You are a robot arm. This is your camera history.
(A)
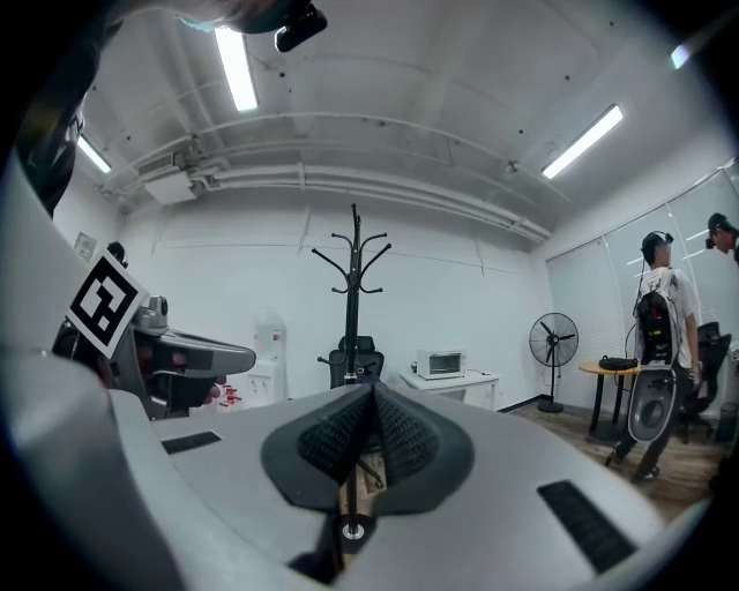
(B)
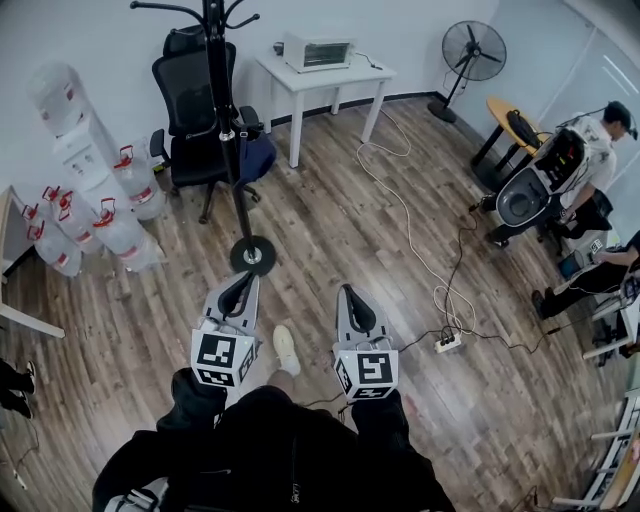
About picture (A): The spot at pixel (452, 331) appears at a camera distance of 2.06 m.
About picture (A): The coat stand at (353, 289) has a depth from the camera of 0.78 m.
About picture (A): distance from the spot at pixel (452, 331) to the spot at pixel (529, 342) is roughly 1.37 m
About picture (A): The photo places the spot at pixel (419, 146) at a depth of 2.04 m.
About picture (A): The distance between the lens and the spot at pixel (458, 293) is 2.18 m.
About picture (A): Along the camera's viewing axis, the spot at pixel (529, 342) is 2.07 m out.
